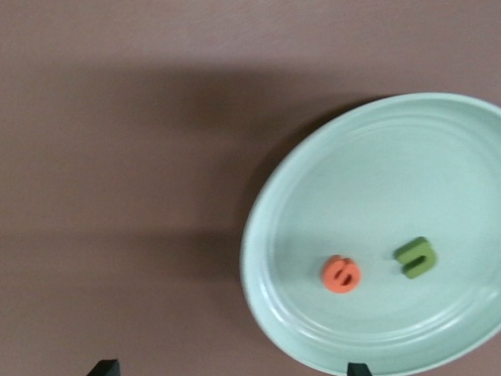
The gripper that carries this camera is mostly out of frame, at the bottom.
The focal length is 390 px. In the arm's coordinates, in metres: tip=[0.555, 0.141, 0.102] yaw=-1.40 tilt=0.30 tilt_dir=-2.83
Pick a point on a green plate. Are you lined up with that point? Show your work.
Green plate: at (443, 169)
Spot straight below the gripper: (237, 256)
Error right in the image: about 0.131 m
Error up in the image: about 0.059 m
Image right, in the arm's axes = (cos(yaw), sin(yaw)) = (cos(-1.40), sin(-1.40)) = (0.170, -0.985)
Image up, in the arm's axes = (-sin(yaw), cos(yaw)) = (0.985, 0.170)
Move = error right * image right + error up * image up = 0.131 * (0.170, -0.985) + 0.059 * (0.985, 0.170) = (0.080, -0.119) m
Goal = tip + move = (0.555, 0.141) + (0.080, -0.119) = (0.635, 0.022) m
Length of the move = sqrt(0.080^2 + (-0.119)^2) = 0.143 m
Lined up (within 0.02 m)? 0.143 >= 0.02, so no
